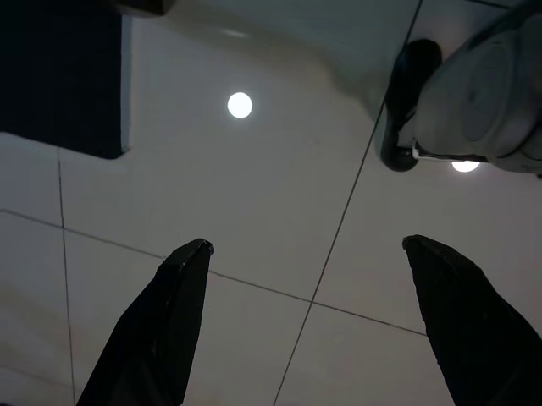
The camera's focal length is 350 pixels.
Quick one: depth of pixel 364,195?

61.0 cm

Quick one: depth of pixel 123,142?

61.2 cm

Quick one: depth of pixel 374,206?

61.5 cm

